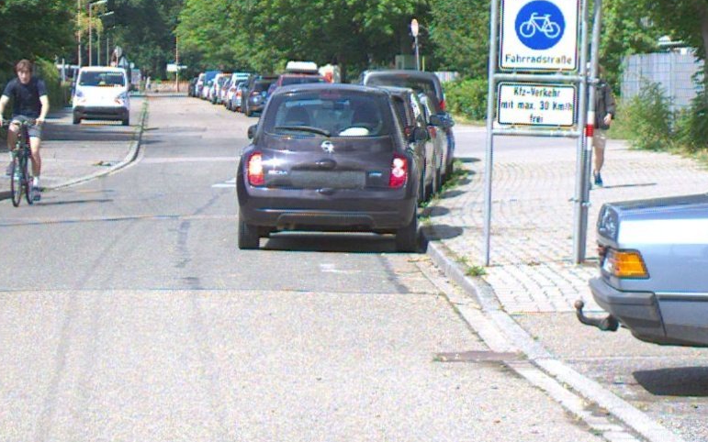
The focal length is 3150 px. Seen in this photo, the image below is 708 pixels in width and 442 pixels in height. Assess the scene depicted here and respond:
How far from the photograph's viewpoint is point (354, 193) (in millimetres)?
28193

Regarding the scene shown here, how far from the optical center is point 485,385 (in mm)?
16707

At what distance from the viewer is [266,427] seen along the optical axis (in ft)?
46.8

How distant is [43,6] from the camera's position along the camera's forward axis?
7237 centimetres

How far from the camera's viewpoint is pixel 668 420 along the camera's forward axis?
14860 millimetres

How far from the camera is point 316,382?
16.6 metres

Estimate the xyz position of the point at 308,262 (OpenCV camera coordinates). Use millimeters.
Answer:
(-378, 340, 26080)

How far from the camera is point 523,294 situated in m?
21.8

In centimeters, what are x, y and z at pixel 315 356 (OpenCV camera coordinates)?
(-22, 77, 1815)

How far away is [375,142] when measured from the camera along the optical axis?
28.4 metres

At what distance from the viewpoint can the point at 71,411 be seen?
14895 mm
